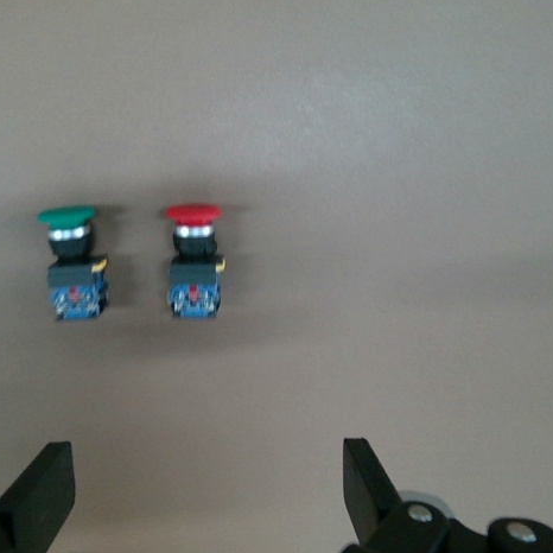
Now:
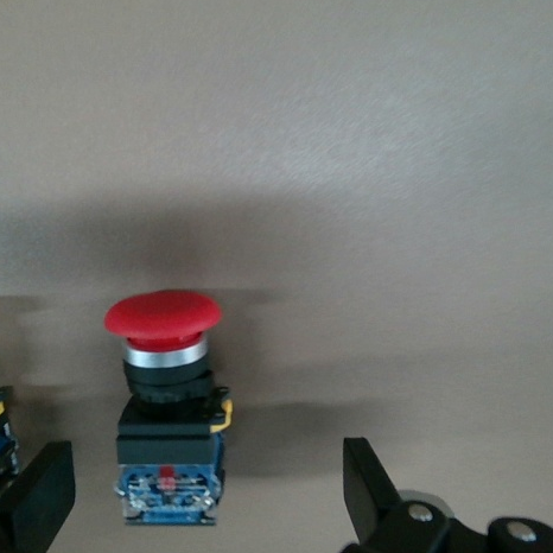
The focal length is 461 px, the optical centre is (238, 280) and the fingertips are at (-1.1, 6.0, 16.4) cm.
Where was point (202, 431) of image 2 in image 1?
[211, 268]
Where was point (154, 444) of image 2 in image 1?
[187, 274]
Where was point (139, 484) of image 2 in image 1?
[179, 295]
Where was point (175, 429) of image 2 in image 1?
[198, 267]
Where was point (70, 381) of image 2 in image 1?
[139, 250]
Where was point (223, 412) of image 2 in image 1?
[222, 262]
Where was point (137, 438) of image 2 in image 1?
[179, 271]
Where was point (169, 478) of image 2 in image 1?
[194, 292]
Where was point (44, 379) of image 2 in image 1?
[125, 250]
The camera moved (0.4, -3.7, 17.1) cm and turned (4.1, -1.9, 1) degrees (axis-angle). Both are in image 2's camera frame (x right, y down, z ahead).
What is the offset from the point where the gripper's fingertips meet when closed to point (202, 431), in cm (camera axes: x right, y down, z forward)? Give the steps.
Same point in image 1: (211, 268)
Lens distortion: small
With the camera's turn undone = (211, 268) rotated by (-4.1, 1.9, -1) degrees = (226, 301)
Parallax in y = 301 − 431 = -130 px
Pixels from centre = 301 − 280 = 21 px
Depth = (focal length × move down − pixels from centre × move ahead) ÷ parallax = (461 × (-3.7) − 21 × 17.1) ÷ (-130) = (-1705.7 − 359.1) ÷ (-130) = -2064.8 ÷ (-130) = 15.9 cm
Right of the camera = (x − centre x) × depth ÷ focal length = (202 − 238) × 15.9 ÷ 461 = -1.2 cm
Down from the camera = (y − centre y) × depth ÷ focal length = (431 − 280) × 15.9 ÷ 461 = 5.2 cm
Offset = (right, down, depth) − fingertips = (-1.2, 5.2, 15.9) − (-1.1, 6.0, 16.4) = (-0.1, -0.8, -0.5) cm
Is that point where the fingertips would close? yes
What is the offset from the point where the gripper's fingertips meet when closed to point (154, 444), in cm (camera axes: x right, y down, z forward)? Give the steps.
Same point in image 1: (187, 274)
Lens distortion: small
With the camera's turn undone = (187, 274) rotated by (-4.1, 1.9, -1) degrees = (203, 308)
Parallax in y = 308 − 444 = -136 px
Pixels from centre = 308 − 280 = 28 px
Depth = (focal length × move down − pixels from centre × move ahead) ÷ parallax = (461 × (-3.7) − 28 × 17.1) ÷ (-136) = (-1705.7 − 478.8) ÷ (-136) = -2184.5 ÷ (-136) = 16.1 cm
Right of the camera = (x − centre x) × depth ÷ focal length = (154 − 238) × 16.1 ÷ 461 = -2.9 cm
Down from the camera = (y − centre y) × depth ÷ focal length = (444 − 280) × 16.1 ÷ 461 = 5.7 cm
Offset = (right, down, depth) − fingertips = (-2.9, 5.7, 16.1) − (-1.1, 6.0, 16.4) = (-1.8, -0.3, -0.3) cm
Is that point where the fingertips would close? yes
